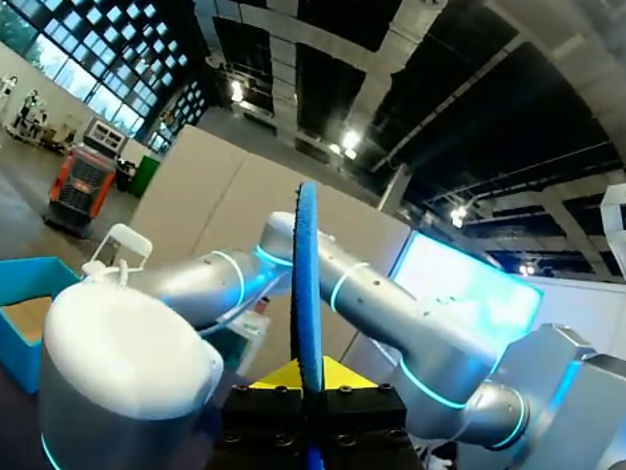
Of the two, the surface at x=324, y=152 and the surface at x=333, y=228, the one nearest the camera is the surface at x=333, y=228.
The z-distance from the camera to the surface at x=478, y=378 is 0.29 meters.
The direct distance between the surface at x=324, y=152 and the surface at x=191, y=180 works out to 5.57 meters.
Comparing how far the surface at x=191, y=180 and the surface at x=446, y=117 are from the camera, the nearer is the surface at x=191, y=180.
